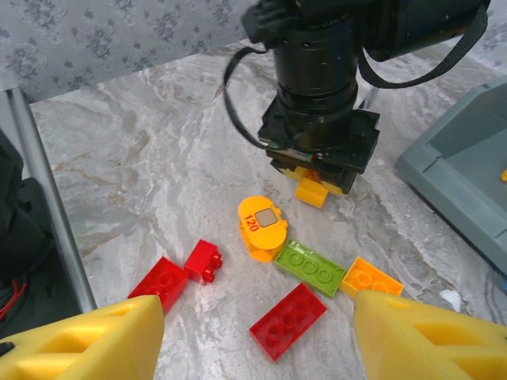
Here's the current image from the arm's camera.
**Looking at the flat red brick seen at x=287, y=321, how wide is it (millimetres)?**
32

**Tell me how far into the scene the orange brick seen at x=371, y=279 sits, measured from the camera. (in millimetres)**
286

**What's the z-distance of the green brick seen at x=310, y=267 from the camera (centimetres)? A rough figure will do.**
31

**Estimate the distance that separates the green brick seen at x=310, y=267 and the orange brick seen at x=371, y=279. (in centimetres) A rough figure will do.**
6

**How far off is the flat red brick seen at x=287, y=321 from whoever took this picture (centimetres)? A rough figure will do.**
27

